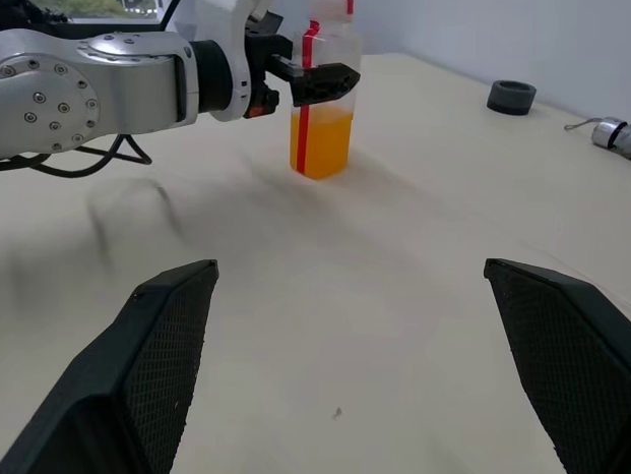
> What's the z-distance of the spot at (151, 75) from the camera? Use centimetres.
Seen from the camera, the spot at (151, 75) lies at a depth of 24.9 cm.
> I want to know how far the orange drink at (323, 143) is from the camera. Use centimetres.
The orange drink at (323, 143) appears at a camera distance of 38.8 cm.
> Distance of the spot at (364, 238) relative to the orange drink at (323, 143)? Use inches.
The 3D distance between the orange drink at (323, 143) and the spot at (364, 238) comes to 4.3 in.
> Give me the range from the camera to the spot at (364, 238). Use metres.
The z-distance from the camera to the spot at (364, 238) is 0.338 m.
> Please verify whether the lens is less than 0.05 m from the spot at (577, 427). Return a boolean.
false
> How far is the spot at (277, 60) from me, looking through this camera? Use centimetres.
The z-distance from the camera to the spot at (277, 60) is 31.4 cm.
